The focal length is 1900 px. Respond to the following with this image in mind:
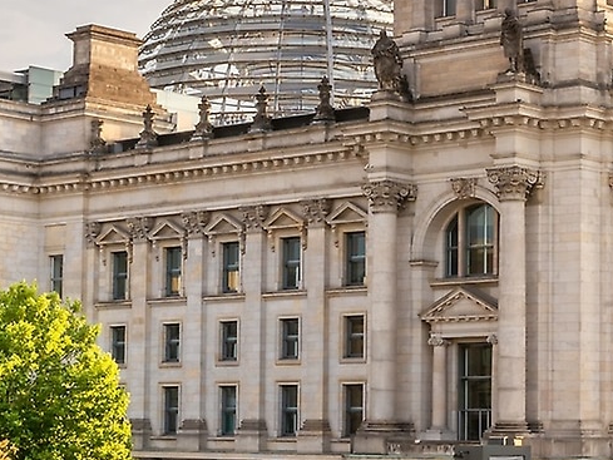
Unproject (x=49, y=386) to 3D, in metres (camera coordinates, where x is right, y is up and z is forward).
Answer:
(-8.15, -5.00, 61.16)

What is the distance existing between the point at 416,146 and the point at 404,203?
2416 millimetres

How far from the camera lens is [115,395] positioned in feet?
206

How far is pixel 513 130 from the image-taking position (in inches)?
2876

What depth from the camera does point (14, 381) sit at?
60.8 metres

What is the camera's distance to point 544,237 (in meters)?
73.1

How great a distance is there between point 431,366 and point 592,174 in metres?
10.7

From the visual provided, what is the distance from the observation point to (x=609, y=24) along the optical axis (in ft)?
250

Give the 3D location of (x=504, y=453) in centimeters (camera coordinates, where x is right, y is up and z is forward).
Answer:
(574, -647, 5471)

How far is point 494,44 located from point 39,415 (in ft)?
87.8

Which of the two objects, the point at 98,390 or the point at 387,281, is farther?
the point at 387,281

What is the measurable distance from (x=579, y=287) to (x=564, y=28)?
34.2 ft

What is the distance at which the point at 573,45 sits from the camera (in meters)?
74.6

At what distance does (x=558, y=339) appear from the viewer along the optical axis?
72.5 meters

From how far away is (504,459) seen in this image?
54739 mm

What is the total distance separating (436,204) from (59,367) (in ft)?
68.5

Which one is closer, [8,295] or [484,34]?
[8,295]

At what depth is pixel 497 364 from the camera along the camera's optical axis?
73.3 metres

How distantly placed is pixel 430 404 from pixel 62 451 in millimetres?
21502

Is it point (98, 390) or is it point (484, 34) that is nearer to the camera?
point (98, 390)

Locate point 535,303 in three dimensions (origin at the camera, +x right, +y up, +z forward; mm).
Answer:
(8889, -2858, 73237)
